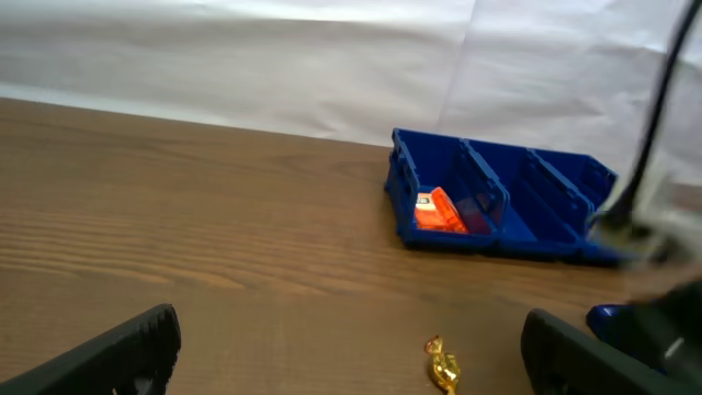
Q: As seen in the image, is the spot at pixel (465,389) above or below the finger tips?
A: The spot at pixel (465,389) appears below the finger tips in the image.
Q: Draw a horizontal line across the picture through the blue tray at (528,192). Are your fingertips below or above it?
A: In the picture, the fingertips are below the blue tray at (528,192).
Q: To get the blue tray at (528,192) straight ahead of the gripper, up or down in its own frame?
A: In the end effector's frame, the vertical direction toward the blue tray at (528,192) is down.
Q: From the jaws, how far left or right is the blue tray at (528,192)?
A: Roughly 22.2 cm to the right for the blue tray at (528,192).
